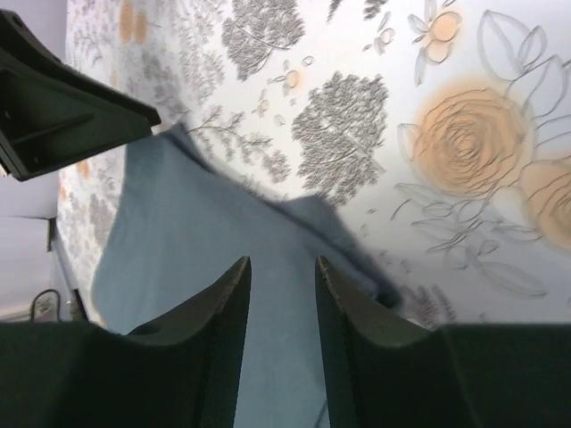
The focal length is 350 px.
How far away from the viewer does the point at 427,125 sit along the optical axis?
0.135m

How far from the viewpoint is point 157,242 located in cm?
29.4

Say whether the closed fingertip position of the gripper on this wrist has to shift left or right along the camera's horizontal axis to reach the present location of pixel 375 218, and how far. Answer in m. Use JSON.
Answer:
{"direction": "right", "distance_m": 0.041}

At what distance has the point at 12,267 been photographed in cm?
75.0

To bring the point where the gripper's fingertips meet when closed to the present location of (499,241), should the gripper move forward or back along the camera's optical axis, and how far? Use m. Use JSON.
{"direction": "back", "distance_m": 0.028}

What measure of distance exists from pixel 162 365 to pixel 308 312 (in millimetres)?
135

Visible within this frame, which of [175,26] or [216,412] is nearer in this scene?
[216,412]

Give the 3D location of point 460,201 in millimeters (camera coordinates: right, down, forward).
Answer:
(65, -6, 129)

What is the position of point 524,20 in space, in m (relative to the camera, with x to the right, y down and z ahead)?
(0.075, -0.062, 0.110)

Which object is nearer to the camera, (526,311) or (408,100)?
(526,311)

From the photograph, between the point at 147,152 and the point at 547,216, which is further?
the point at 147,152

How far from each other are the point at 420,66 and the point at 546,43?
40mm

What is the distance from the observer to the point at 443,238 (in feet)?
0.443

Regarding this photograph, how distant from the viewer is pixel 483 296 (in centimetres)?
12.6

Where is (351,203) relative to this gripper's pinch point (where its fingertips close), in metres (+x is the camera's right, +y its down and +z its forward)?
(0.032, -0.026, 0.016)

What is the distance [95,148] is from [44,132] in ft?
0.099

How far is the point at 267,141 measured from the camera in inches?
8.11

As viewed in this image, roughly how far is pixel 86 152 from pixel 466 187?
0.227 metres

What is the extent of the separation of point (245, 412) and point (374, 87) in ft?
0.636

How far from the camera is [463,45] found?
0.404ft

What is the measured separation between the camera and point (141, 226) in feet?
1.010

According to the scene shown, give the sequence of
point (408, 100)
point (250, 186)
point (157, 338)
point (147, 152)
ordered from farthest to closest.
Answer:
point (147, 152) > point (250, 186) > point (408, 100) > point (157, 338)

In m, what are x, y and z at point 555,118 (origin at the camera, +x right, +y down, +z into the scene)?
(0.083, -0.031, 0.106)

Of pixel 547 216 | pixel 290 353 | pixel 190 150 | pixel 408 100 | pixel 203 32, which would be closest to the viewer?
pixel 547 216

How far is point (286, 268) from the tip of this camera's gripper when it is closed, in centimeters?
4.0

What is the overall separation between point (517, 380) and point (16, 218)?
2.812 feet

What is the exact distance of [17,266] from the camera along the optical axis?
2.468 ft
